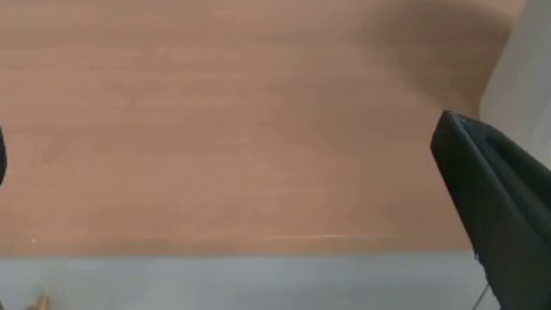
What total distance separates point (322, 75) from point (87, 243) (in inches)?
10.45

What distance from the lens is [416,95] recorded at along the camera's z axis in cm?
52.0

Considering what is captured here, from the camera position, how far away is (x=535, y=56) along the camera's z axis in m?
0.399

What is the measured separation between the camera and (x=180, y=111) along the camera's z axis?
0.476m

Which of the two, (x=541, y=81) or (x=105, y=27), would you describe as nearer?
(x=541, y=81)

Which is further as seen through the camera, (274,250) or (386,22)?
(386,22)

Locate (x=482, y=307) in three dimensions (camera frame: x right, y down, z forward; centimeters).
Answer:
(15.9, 11.9, 47.7)

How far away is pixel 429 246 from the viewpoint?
401mm

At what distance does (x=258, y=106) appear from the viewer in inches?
19.34

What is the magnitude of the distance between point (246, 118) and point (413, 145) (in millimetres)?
133

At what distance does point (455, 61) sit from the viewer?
56.5cm

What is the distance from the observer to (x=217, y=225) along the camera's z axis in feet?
1.292

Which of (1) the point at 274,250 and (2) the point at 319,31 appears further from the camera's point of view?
(2) the point at 319,31

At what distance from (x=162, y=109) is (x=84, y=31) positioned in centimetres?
14.9

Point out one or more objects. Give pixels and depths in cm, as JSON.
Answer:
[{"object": "wooden counter", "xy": [112, 45], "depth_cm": 53.8}]

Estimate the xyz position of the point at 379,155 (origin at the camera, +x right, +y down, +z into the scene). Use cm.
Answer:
(7.7, 0.1, 46.0)

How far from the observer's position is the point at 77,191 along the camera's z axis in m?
0.402

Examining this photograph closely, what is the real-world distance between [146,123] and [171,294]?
14.1cm
